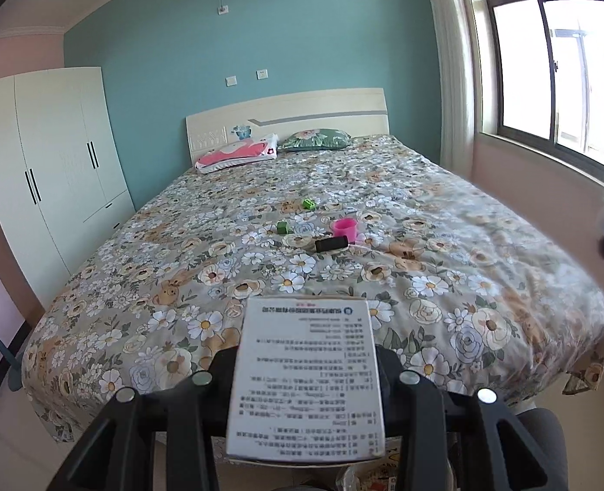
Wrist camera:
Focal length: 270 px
<question>Which object, pixel 148,176 or pixel 536,261, has more distance to the camera?</question>
<answer>It's pixel 148,176.</answer>
<question>Which object, pixel 379,216 or the floral cover located at 305,251, has more distance to the camera?</question>
<answer>It's pixel 379,216.</answer>
<question>Which object, the black cylinder located at 332,243 or pixel 385,82, has more distance to the camera?</question>
<answer>It's pixel 385,82.</answer>
<question>Which object, pixel 333,70 or pixel 326,185, has more distance to the camera?</question>
<answer>It's pixel 333,70.</answer>
<question>How far is it from pixel 148,176 over to the black cylinder located at 332,243? Roughly is fine.</question>
<answer>Approximately 2.5 m.</answer>
